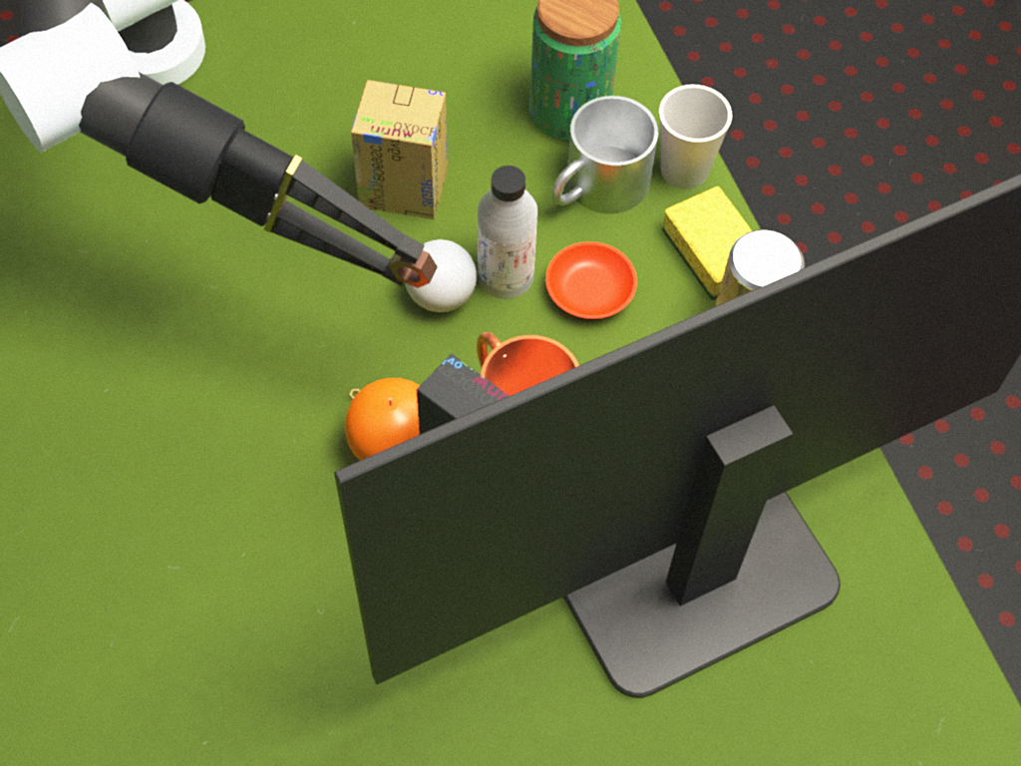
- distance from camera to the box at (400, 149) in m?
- 1.40 metres
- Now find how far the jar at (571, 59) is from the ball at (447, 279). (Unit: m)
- 0.24 metres
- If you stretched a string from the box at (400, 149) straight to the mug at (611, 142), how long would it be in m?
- 0.24 metres
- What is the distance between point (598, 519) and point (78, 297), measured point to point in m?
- 0.60 metres
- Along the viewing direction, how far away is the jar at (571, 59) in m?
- 1.43 metres
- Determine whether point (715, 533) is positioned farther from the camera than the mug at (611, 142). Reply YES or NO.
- NO
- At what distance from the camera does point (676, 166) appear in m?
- 1.48 metres
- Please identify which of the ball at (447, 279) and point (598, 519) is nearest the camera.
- Point (598, 519)
